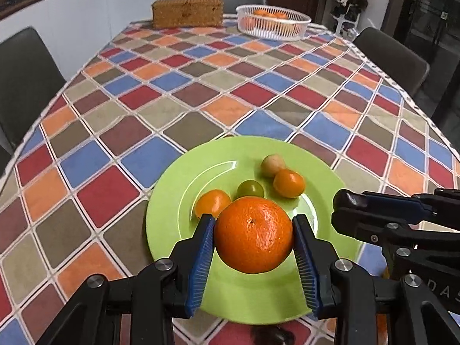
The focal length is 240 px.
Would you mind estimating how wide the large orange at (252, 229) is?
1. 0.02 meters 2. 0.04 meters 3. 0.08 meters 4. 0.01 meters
2. 0.04 meters
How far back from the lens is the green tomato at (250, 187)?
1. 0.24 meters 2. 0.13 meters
1. 0.24 meters
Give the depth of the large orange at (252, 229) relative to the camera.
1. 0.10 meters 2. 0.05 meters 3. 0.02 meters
1. 0.10 meters
